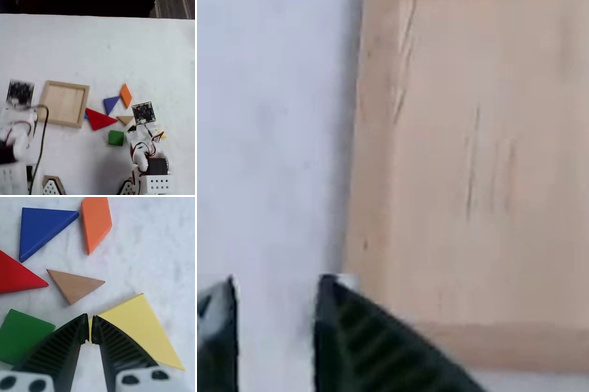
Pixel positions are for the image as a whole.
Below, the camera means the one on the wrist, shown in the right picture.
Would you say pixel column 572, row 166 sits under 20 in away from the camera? yes
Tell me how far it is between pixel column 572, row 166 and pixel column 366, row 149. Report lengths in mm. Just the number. 53
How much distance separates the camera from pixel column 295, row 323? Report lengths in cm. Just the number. 22.1
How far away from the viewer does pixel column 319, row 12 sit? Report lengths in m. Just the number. 0.245
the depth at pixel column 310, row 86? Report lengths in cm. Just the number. 23.9
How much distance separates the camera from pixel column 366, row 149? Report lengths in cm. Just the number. 22.7
